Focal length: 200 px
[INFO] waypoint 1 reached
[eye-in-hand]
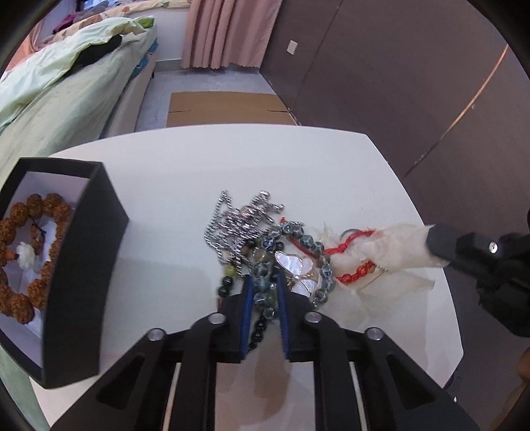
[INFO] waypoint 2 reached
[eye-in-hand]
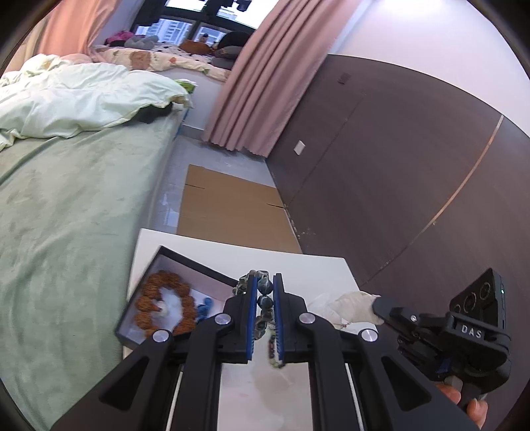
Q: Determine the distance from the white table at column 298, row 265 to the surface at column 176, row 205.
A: 80.4 cm
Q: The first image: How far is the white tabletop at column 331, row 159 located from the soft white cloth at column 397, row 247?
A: 15.0 cm
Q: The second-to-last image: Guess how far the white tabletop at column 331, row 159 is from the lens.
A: 21.7 cm
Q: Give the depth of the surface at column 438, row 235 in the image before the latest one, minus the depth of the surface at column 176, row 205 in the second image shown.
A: -90.1 cm
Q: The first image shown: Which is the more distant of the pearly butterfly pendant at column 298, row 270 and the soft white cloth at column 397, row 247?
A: The pearly butterfly pendant
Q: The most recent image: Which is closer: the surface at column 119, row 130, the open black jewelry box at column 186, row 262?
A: The open black jewelry box at column 186, row 262
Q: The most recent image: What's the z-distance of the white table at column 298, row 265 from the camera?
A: 39.5 cm
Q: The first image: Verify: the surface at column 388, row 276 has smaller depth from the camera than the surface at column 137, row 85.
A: Yes
